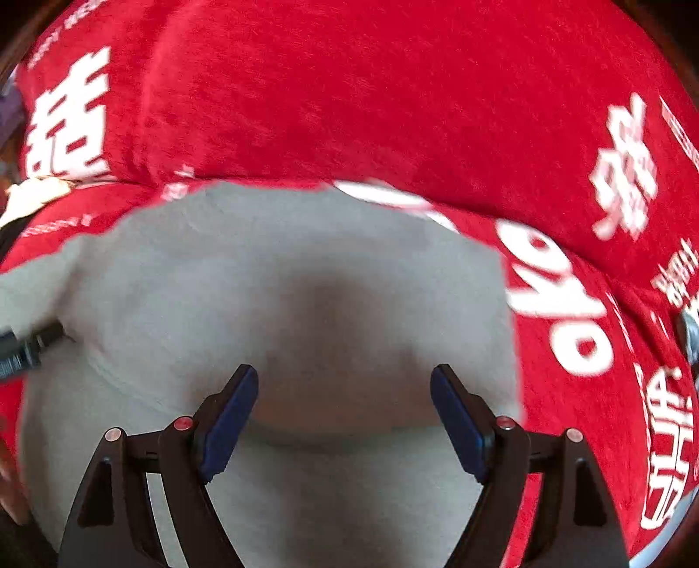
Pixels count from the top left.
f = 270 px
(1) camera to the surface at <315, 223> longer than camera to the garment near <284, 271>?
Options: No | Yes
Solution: Yes
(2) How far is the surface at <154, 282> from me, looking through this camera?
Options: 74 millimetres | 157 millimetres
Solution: 157 millimetres
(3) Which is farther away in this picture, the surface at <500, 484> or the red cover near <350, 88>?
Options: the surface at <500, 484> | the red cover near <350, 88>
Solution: the red cover near <350, 88>
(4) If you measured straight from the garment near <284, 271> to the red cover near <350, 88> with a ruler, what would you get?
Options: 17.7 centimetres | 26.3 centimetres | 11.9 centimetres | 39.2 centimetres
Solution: 17.7 centimetres
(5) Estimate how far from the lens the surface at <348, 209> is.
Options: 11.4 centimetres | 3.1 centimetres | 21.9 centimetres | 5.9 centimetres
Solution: 21.9 centimetres
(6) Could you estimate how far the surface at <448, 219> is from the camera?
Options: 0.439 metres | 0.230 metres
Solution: 0.230 metres
